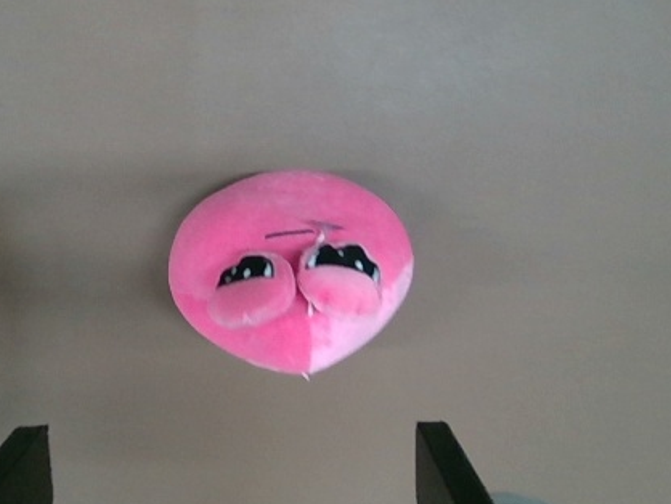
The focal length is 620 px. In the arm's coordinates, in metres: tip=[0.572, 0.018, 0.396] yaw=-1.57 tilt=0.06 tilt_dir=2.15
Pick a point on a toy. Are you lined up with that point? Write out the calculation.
Toy: at (291, 267)
Where the gripper would land: (274, 235)
Gap right in the image ≈ 0.012 m
Gap up in the image ≈ -0.015 m
Image right, in the arm's axes = (cos(yaw), sin(yaw)) = (cos(-1.57), sin(-1.57)) = (0.001, -1.000)
Image up, in the arm's axes = (-sin(yaw), cos(yaw)) = (1.000, 0.001)
Move = gap right * image right + gap up * image up = 0.012 * (0.001, -1.000) + (-0.015) * (1.000, 0.001) = (-0.015, -0.012) m
Target = tip + move = (0.572, 0.018) + (-0.015, -0.012) = (0.557, 0.006) m
Distance to move = sqrt((-0.015)^2 + (-0.012)^2) = 0.019 m
Lined up (within 0.02 m)? 0.019 < 0.02, so yes
